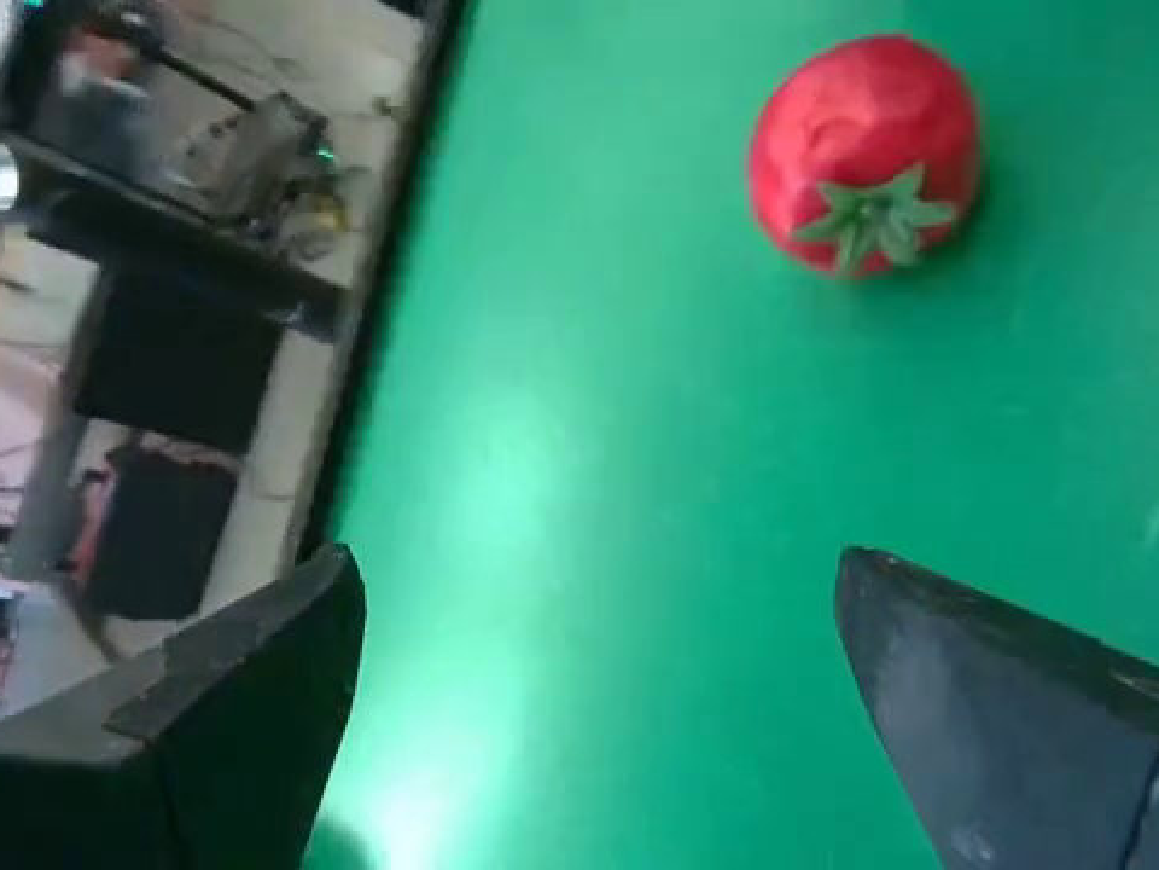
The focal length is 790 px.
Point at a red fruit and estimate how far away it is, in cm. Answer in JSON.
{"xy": [865, 148], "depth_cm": 21.4}
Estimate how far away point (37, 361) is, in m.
2.928
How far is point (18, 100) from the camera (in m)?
2.630
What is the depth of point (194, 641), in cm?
7.5
